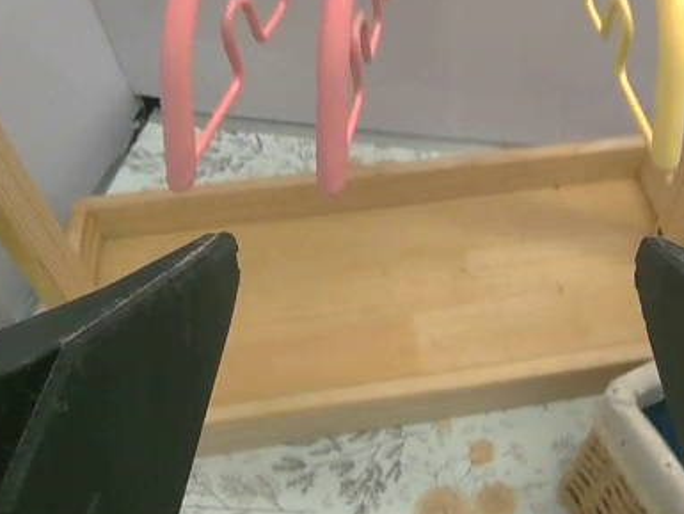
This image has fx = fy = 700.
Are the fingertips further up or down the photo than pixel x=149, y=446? up
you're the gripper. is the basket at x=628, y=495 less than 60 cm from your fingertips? yes
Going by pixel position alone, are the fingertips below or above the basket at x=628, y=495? above
